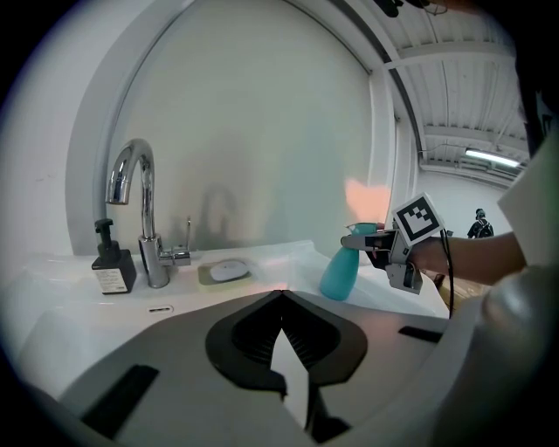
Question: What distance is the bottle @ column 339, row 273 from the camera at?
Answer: About 10.8 inches

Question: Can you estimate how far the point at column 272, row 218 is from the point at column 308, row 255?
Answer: About 8.7 inches

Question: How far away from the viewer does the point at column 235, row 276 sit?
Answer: About 11.2 inches

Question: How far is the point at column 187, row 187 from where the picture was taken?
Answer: About 14.5 inches

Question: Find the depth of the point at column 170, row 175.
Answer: About 13.1 inches

